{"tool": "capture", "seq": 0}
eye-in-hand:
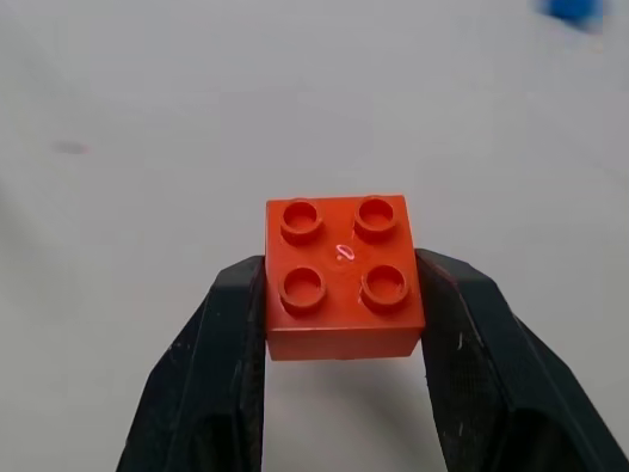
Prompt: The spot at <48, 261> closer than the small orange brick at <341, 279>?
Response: No

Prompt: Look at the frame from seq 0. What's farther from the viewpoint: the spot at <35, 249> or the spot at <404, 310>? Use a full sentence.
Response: Ranking the spot at <35, 249> and the spot at <404, 310> by depth, the farther comes out as the spot at <35, 249>.

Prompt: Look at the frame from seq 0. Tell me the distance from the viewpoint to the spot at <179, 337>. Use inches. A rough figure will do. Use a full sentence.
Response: Measured from the camera, the spot at <179, 337> is 3in away.

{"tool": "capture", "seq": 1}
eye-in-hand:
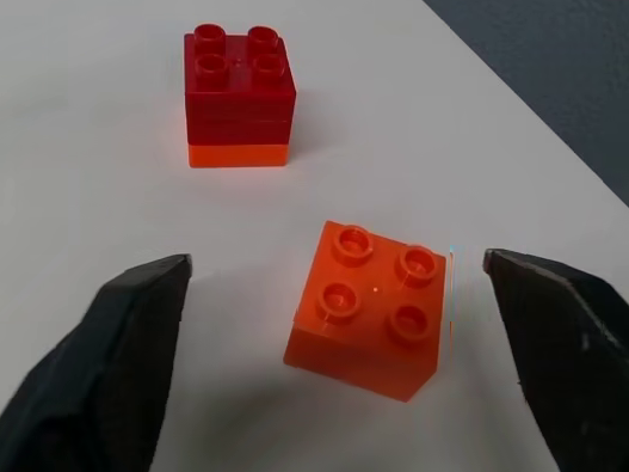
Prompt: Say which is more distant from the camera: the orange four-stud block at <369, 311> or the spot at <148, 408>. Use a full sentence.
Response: In this photo, of the orange four-stud block at <369, 311> and the spot at <148, 408>, the more distant one is the orange four-stud block at <369, 311>.

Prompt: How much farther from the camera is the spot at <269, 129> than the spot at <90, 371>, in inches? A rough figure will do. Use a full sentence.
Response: Depth-wise, the spot at <269, 129> exceeds the spot at <90, 371> by 4in.

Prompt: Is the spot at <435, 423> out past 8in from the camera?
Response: No

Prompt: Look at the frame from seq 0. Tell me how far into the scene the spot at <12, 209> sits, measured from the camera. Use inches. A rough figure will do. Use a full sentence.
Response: Seen from the camera, the spot at <12, 209> lies at a depth of 6in.

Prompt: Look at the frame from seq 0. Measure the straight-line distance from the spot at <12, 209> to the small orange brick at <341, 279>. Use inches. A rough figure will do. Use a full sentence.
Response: The 3D distance between the spot at <12, 209> and the small orange brick at <341, 279> comes to 5in.

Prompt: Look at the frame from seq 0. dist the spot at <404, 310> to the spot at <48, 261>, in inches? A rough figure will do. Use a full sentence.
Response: Measured point to point, the spot at <404, 310> and the spot at <48, 261> are 5in apart.

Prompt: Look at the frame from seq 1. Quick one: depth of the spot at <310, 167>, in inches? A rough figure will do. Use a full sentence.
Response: The distance between the lens and the spot at <310, 167> is 7in.

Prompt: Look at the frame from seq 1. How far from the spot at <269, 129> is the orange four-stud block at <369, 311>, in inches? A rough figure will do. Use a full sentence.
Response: Measured point to point, the orange four-stud block at <369, 311> and the spot at <269, 129> are 3in apart.

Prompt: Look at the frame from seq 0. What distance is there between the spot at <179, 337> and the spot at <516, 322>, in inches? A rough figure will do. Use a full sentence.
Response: The distance from the spot at <179, 337> to the spot at <516, 322> is 2in.

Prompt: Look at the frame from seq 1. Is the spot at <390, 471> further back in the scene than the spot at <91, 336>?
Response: Yes

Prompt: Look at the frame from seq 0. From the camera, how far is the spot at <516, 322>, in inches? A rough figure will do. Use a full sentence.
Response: The image puts the spot at <516, 322> at a depth of 3in.

